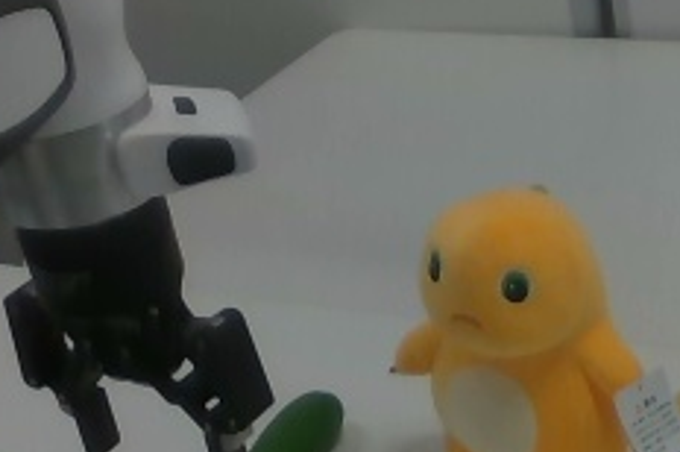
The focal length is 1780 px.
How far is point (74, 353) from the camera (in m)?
0.938
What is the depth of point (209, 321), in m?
0.900
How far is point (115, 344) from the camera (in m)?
0.913
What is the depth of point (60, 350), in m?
0.984
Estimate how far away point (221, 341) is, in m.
0.895
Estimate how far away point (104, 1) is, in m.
0.818
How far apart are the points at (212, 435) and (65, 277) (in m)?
0.115
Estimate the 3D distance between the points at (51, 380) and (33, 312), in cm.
4.5
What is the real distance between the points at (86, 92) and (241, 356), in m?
0.156
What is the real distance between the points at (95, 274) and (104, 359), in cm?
7.7
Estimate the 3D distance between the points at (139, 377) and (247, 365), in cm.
6.4
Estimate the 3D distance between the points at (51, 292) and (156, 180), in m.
0.082
